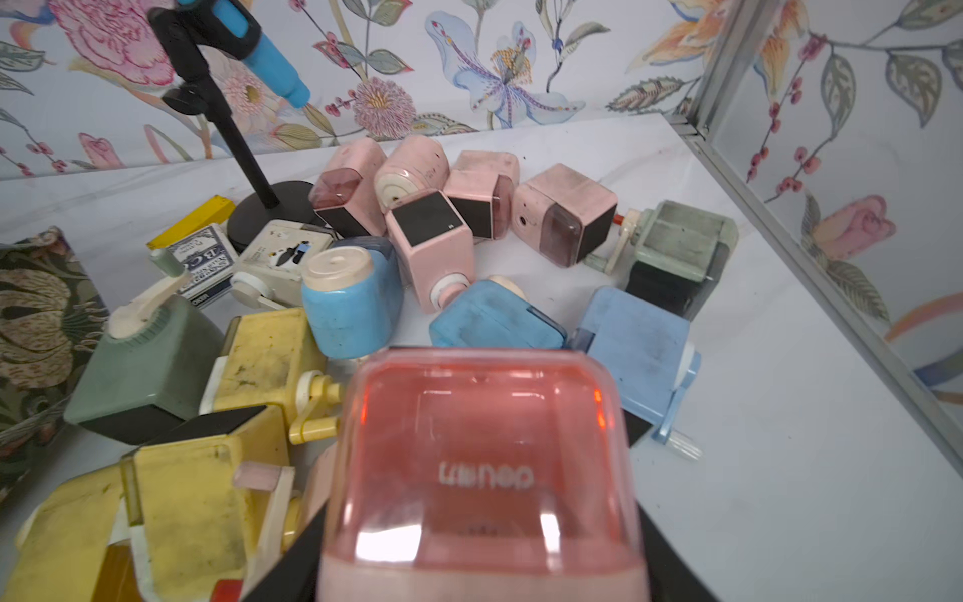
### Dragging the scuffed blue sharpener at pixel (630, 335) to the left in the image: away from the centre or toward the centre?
Toward the centre.

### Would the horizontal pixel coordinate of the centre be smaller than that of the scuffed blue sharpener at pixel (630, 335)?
Yes.

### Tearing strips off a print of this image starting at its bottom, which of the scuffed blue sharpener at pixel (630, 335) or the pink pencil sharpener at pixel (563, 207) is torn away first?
The scuffed blue sharpener.

